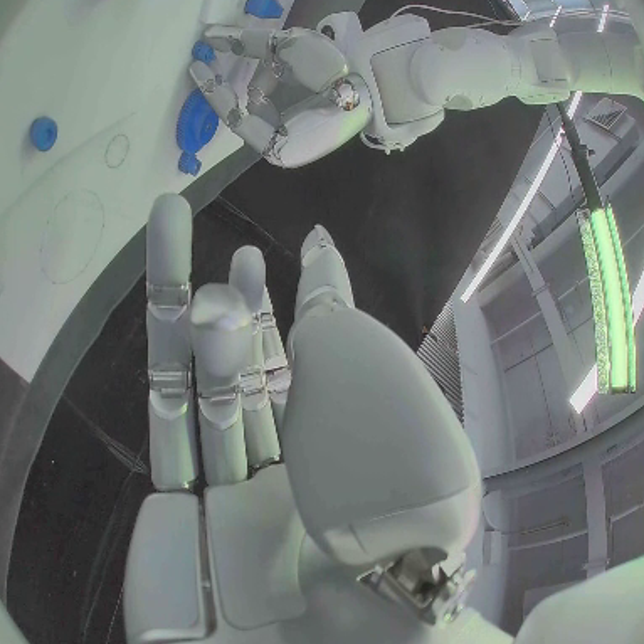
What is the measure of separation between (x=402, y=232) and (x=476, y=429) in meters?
1.49

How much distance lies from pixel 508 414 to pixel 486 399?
2.215 ft

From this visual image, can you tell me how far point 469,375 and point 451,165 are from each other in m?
1.58

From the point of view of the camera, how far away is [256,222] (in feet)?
3.32

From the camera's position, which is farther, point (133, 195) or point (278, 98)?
point (278, 98)

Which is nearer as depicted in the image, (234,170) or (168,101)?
(168,101)

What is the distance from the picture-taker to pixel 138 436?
524 mm

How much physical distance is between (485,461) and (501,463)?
441 millimetres

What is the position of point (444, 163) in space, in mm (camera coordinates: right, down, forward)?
(523, -541, 799)

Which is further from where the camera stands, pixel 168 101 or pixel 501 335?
pixel 501 335

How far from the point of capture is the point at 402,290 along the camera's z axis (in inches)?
47.77

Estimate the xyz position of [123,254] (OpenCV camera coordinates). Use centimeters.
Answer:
(-20.9, -5.7, 18.2)

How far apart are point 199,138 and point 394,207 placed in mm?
927

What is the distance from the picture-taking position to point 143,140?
5.19 inches

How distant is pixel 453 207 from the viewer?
0.90 metres

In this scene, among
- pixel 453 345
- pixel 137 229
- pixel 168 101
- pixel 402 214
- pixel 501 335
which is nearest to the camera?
pixel 168 101

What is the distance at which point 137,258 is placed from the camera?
0.21m

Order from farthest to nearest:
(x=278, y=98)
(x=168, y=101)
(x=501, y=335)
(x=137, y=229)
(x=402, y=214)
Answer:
(x=501, y=335) → (x=402, y=214) → (x=278, y=98) → (x=137, y=229) → (x=168, y=101)

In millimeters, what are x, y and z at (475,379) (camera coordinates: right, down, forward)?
(1439, 429, 1831)

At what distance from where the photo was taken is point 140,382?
1.875 ft

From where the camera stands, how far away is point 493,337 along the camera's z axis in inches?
104.04

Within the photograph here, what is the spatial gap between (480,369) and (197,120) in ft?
8.43

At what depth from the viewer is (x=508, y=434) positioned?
1.91 metres
